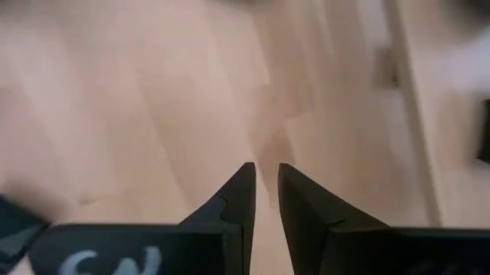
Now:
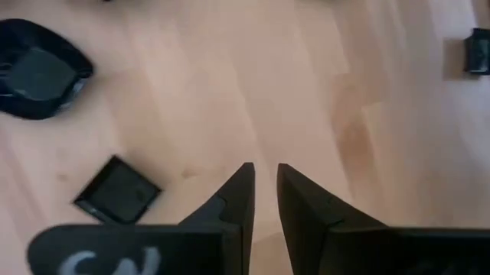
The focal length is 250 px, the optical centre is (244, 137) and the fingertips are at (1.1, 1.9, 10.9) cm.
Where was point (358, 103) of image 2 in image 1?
[280, 115]
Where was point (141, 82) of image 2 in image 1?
[18, 100]
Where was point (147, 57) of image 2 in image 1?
[24, 70]
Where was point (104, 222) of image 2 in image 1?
out of view
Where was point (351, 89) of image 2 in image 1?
[272, 101]
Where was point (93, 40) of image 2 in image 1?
out of view
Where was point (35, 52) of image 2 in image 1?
out of view
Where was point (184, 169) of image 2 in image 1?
[81, 195]
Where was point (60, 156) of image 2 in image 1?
out of view
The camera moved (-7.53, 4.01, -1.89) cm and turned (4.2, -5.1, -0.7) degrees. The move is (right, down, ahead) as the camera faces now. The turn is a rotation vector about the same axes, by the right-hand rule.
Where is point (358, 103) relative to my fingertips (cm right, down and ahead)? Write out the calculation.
Same point in image 1: (280, 115)
Lens distortion: small
Corrected for the turn = (280, 115) rotated by (-4.2, 5.1, 0.7) degrees = (303, 134)
Disparity in x = 303 - 358 = -55 px
Pixels from centre = 303 - 244 = 59 px
Depth = (focal length * move right - pixels from centre * move ahead) / disparity = (250 * (-7.53) - 59 * (-1.89)) / (-55) = (-1882.5 - (-111.51)) / (-55) = -1770.99 / (-55) = 32.2 cm
Right of the camera: about 14.9 cm
Down from the camera: about -4.4 cm
Offset = (right, down, depth) - fingertips = (14.9, -4.4, 32.2) - (1.1, 1.9, 10.9) = (13.8, -6.3, 21.3) cm
Would closing now pinch that exact spot? no
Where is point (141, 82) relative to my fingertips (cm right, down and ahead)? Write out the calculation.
Same point in image 1: (18, 100)
Lens distortion: small
Corrected for the turn = (18, 100) rotated by (-4.2, 5.1, 0.7) degrees = (57, 118)
Disparity in x = 57 - 141 = -84 px
Pixels from centre = 57 - 244 = -187 px
Depth = (focal length * move right - pixels from centre * move ahead) / disparity = (250 * (-7.53) - (-187) * (-1.89)) / (-84) = (-1882.5 - 353.43) / (-84) = -2235.93 / (-84) = 26.6 cm
Right of the camera = (x - centre x) * depth / focal length = (141 - 244) * 26.6 / 250 = -11.0 cm
Down from the camera = (y - centre y) * depth / focal length = (82 - 137) * 26.6 / 250 = -5.9 cm
Offset = (right, down, depth) - fingertips = (-11.0, -5.9, 26.6) - (1.1, 1.9, 10.9) = (-12.1, -7.8, 15.7) cm
Would closing now pinch that exact spot? no
